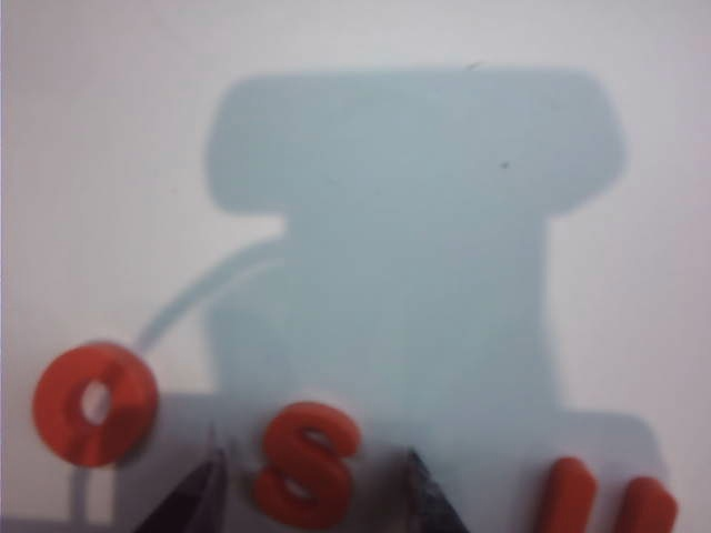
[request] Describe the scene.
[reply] A pale, mostly bare surface has a large blue-grey shadow across it. Orange-red pieces, including a ring and an S shape, sit along the lower part of the view. Dark, blurry gripper tips show at the bottom edge.
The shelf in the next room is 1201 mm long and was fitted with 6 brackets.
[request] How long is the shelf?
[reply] 1201 mm
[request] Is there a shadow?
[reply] Yes, a large shadow falls across the pale surface.
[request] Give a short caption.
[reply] Orange-red letter shapes on a pale surface beneath a gripper's shadow.
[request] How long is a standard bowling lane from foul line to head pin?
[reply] It is 60 feet, or about 18.3 metres.
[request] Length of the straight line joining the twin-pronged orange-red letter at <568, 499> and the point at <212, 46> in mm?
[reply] 114 mm.
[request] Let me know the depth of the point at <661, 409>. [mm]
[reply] 98 mm.
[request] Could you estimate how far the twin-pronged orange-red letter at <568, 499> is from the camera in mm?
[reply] 97 mm.
